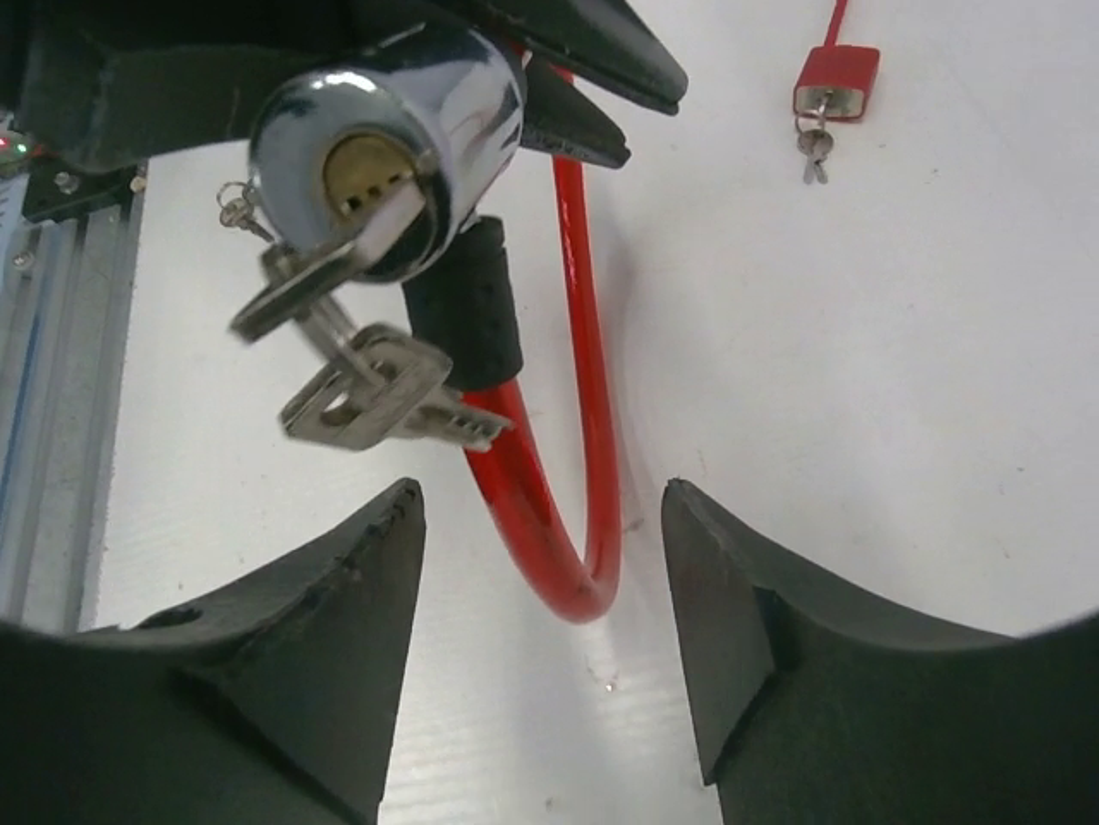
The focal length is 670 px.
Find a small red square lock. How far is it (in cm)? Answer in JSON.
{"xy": [842, 73], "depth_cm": 31.3}
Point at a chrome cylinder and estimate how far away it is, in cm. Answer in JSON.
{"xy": [425, 107], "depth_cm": 7.1}
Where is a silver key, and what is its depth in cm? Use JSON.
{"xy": [814, 141], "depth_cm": 32.0}
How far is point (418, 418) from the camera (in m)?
0.090
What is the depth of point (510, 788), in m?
0.228
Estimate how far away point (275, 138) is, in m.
0.071
